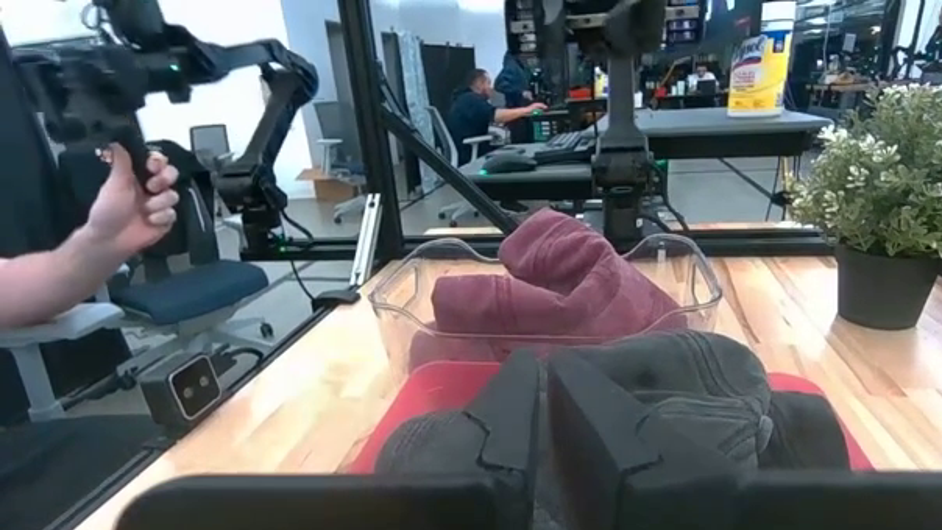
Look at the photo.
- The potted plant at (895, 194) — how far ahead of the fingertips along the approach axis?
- I'd say 31.0cm.
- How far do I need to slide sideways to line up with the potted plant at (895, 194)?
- 31.2cm to the right to line up with the potted plant at (895, 194).
